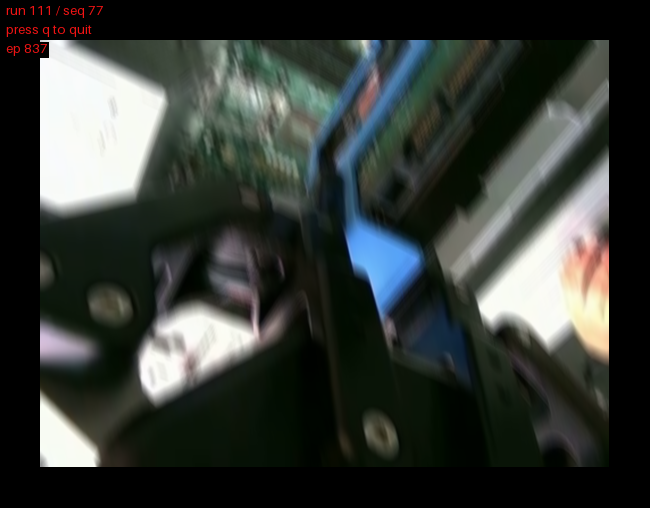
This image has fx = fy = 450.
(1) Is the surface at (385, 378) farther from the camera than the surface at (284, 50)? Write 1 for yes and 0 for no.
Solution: 0
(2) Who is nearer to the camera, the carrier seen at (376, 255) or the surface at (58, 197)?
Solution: The carrier seen at (376, 255)
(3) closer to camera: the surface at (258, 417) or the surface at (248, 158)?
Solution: The surface at (258, 417)
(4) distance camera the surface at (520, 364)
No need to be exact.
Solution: 11 centimeters
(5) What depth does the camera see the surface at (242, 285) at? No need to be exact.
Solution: 11 centimeters
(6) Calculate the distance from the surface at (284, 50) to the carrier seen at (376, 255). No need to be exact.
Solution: 31 centimeters
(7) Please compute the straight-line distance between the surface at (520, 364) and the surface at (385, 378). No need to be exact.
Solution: 5 centimeters
